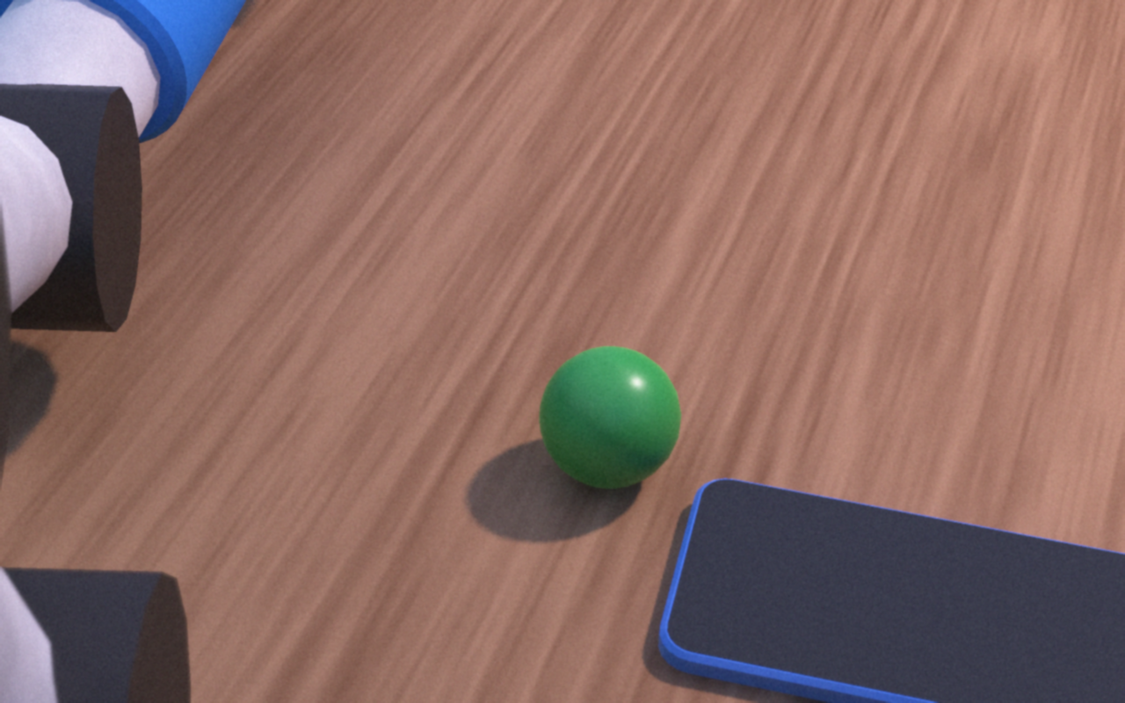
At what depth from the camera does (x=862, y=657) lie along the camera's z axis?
543 mm

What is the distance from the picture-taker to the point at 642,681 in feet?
1.787

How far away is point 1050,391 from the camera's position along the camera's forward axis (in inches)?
25.41

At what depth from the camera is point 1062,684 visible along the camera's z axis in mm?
539

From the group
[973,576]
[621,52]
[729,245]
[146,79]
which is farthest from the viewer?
[621,52]

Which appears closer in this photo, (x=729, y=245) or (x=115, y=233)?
(x=115, y=233)

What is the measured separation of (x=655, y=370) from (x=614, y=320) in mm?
81

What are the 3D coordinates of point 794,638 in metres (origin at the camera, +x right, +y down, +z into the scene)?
(0.064, 0.080, 0.548)

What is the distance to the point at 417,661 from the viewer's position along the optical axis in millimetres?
547

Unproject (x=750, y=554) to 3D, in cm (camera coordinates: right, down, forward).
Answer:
(5.4, 5.9, 57.2)

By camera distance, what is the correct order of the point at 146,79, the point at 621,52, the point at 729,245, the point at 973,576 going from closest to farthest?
the point at 973,576 → the point at 146,79 → the point at 729,245 → the point at 621,52

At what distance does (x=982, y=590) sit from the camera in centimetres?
56.4

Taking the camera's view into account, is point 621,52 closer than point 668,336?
No

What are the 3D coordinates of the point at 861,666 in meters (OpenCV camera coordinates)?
(0.082, 0.086, 0.541)

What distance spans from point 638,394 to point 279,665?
12.9 centimetres

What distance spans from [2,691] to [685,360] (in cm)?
37.8

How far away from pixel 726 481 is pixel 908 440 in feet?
0.223

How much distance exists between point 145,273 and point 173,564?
139mm

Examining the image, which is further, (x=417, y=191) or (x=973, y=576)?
(x=417, y=191)

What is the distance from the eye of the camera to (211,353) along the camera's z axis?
2.111ft

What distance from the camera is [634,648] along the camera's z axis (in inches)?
21.80

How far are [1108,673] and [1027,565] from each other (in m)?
0.043

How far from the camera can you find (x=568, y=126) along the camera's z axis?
29.66 inches
